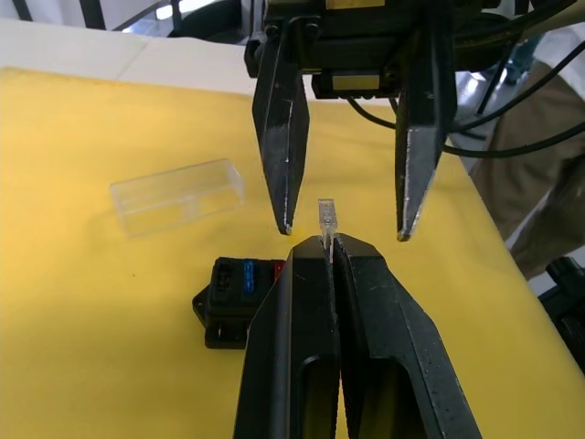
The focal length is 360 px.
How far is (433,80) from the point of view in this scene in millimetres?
109

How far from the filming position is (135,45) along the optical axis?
551mm

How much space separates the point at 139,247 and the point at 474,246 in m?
0.25

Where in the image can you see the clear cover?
[179, 194]

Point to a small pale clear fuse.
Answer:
[326, 219]

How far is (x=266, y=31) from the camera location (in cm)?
12.5

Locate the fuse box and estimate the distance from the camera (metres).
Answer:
(232, 297), 0.197 metres

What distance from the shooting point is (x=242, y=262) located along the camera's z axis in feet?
0.69

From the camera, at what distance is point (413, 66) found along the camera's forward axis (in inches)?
4.46

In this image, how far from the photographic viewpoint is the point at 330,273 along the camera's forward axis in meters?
0.07

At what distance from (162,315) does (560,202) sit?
39.25 inches

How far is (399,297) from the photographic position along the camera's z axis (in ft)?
0.23

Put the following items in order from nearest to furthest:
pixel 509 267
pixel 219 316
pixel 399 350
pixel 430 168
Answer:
1. pixel 399 350
2. pixel 430 168
3. pixel 219 316
4. pixel 509 267

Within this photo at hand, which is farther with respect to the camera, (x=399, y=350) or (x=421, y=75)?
(x=421, y=75)

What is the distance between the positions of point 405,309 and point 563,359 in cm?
22.3

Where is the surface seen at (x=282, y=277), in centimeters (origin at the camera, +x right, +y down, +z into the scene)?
(-0.2, 1.2, 7.4)

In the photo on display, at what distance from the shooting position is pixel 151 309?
0.22 m

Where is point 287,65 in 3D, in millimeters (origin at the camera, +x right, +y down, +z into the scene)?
(-2, -52, 122)

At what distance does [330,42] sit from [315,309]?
0.10 meters

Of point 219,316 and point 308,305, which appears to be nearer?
point 308,305
